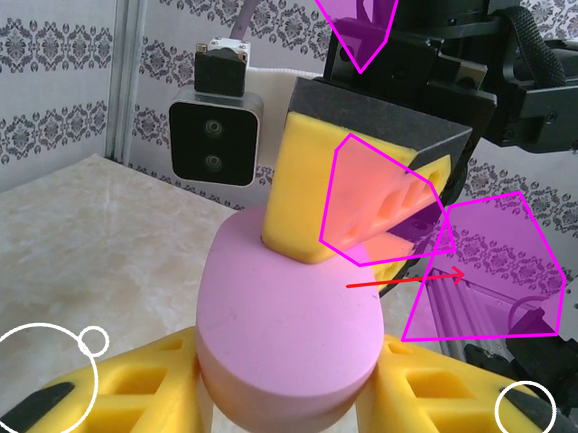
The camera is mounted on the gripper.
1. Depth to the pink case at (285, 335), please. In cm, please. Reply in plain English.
I'd say 6.9 cm.
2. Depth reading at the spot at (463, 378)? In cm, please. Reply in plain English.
Estimated at 6.7 cm.
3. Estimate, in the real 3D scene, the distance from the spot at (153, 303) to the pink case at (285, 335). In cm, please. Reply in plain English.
It comes to 41.3 cm.
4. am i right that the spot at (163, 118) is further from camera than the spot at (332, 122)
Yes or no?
Yes.
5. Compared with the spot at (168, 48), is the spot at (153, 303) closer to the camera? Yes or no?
Yes.
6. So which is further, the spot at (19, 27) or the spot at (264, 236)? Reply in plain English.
I'd go with the spot at (19, 27).
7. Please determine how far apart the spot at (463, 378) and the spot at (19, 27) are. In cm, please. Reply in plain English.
About 63.6 cm.
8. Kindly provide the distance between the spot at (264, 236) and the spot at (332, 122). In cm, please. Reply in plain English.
That's roughly 3.4 cm.
